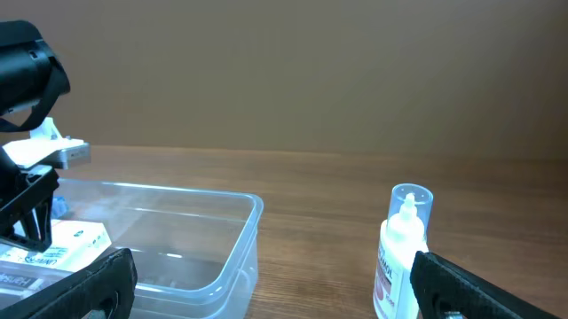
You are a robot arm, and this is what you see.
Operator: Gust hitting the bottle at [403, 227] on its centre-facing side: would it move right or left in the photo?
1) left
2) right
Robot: 2) right
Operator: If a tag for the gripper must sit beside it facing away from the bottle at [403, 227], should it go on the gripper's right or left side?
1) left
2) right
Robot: 1) left
